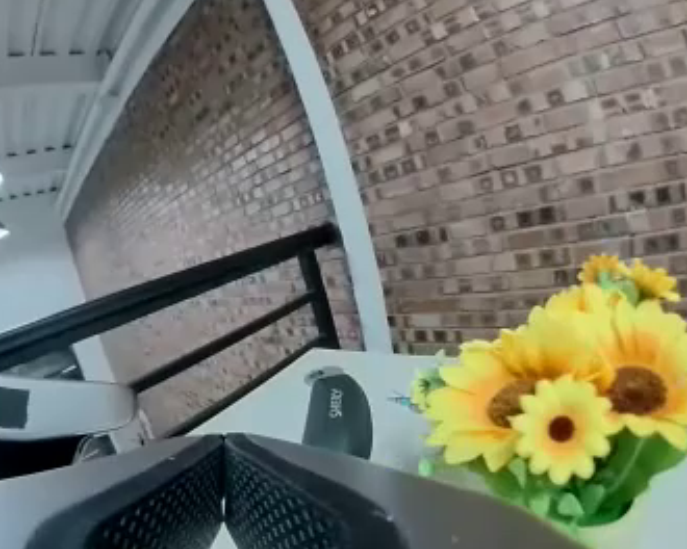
Please tell me whether the case at (x=338, y=414) or pixel (x=286, y=323) is farther from the camera.
1) the case at (x=338, y=414)
2) pixel (x=286, y=323)

2) pixel (x=286, y=323)

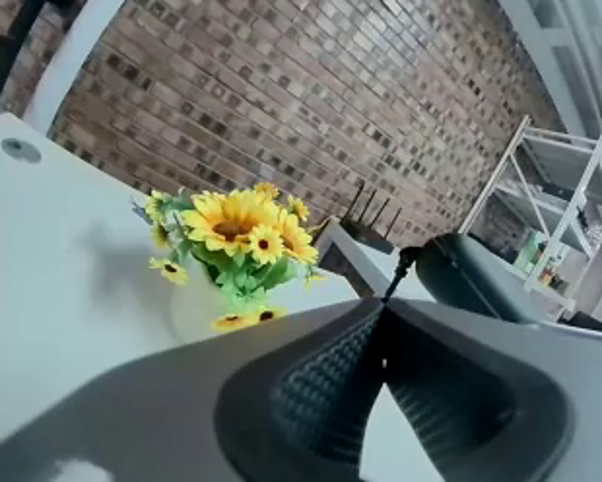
Please tell me whether the case at (x=482, y=278) or pixel (x=583, y=154) is farther from the camera.
1) the case at (x=482, y=278)
2) pixel (x=583, y=154)

2) pixel (x=583, y=154)

